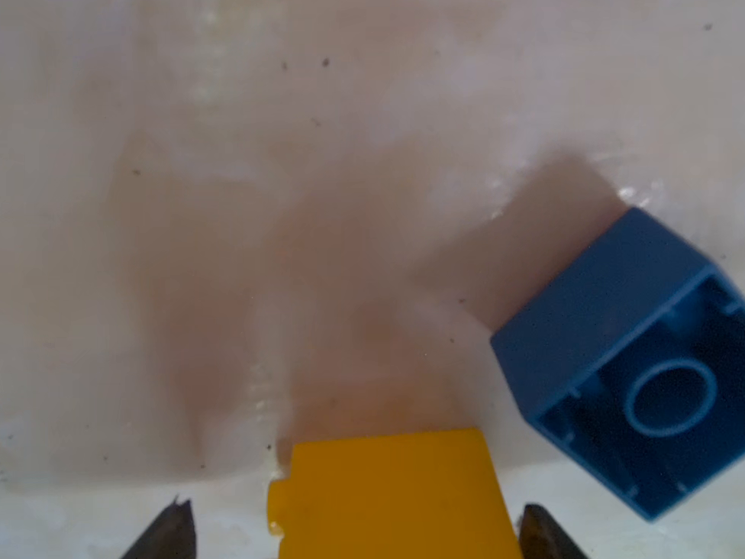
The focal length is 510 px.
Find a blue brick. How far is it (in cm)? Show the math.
Position in the image: (656, 358)
Edge pixels: (559, 450), (738, 293)
Size in pixels = √((738 - 559)² + (450 - 293)²) = 238 px
True size ≈ 3.1 cm
Depth = focal length × true size / size in pixels = 510 × 3.1 / 238 = 6.6 cm
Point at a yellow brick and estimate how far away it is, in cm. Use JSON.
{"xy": [395, 549], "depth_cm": 8.5}
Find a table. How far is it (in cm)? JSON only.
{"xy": [28, 105], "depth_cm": 7.7}
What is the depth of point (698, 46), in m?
0.077
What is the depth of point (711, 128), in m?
0.082
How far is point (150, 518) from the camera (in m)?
0.112
